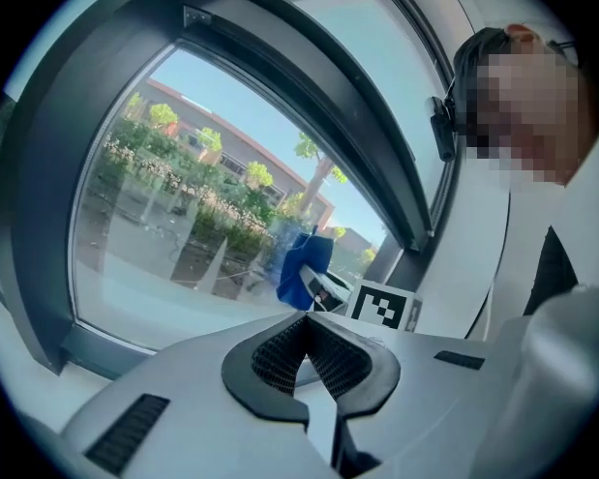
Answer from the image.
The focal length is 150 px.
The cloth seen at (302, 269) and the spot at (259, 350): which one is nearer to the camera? The spot at (259, 350) is in front.
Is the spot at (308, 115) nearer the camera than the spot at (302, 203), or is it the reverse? It's the spot at (308, 115).
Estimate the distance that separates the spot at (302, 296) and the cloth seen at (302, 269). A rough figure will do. It's about 5 cm.
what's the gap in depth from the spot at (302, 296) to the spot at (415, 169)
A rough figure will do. I'd say 4 cm.
